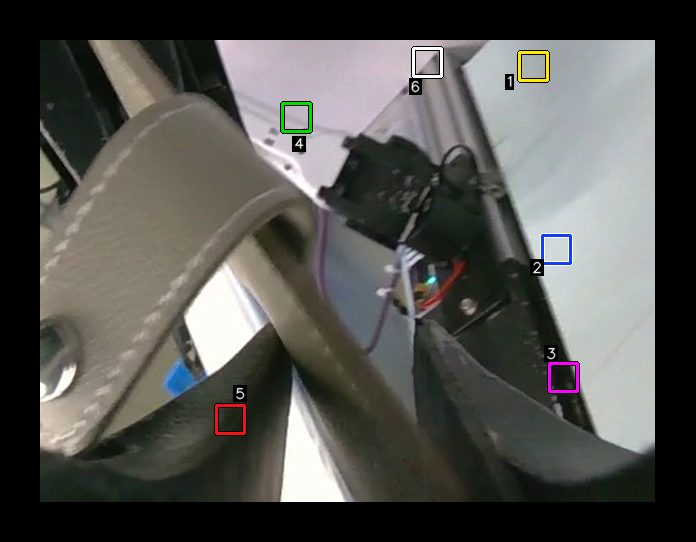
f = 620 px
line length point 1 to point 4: 0.354 meters
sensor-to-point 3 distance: 0.457 meters
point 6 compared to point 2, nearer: point 2
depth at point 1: 0.624 meters
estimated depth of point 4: 0.861 meters
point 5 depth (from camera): 0.088 meters
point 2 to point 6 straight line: 0.404 meters
